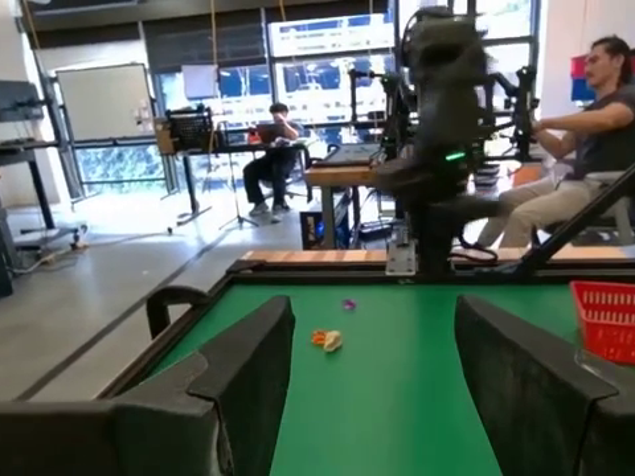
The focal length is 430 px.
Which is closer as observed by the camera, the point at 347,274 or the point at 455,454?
the point at 455,454

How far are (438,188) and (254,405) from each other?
49.6cm

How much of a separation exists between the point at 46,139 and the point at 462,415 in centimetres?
424.8

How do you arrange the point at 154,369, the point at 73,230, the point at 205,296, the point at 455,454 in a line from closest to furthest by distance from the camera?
1. the point at 455,454
2. the point at 154,369
3. the point at 205,296
4. the point at 73,230

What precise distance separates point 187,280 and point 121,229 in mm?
1474

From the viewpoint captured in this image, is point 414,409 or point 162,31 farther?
point 162,31

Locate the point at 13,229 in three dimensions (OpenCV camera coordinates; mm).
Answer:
(-2525, -70, 3635)

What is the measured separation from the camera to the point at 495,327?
0.083 m

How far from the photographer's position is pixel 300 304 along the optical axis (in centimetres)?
68.6

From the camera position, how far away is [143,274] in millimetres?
2990

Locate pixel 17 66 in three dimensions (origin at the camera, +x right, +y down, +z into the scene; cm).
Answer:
(-269.3, -154.1, 393.8)

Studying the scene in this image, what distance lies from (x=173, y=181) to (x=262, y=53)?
145.9 centimetres

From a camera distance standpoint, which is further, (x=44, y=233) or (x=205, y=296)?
(x=44, y=233)

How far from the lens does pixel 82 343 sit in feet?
7.044

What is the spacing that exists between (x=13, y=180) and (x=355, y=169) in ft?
10.652

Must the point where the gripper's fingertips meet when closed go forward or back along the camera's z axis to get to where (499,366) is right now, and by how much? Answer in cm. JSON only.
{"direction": "back", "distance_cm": 2.9}

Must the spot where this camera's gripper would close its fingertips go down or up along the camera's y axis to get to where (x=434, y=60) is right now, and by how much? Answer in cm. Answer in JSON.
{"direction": "up", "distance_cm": 22.7}

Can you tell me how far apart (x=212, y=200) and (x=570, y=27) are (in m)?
3.554

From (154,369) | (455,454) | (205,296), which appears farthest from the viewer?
(205,296)

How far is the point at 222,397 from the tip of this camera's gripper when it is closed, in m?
0.055

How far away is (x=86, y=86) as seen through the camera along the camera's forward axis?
153.50 inches

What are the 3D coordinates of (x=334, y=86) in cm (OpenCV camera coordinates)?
(15.4, -138.0, 391.6)

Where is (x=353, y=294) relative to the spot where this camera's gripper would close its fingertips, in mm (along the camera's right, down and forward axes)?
(46, 72, 594)

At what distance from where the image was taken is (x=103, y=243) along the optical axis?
374.7 centimetres

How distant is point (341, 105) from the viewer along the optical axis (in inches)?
155.15

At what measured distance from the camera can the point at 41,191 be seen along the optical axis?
3533 mm

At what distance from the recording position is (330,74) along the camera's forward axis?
3907mm
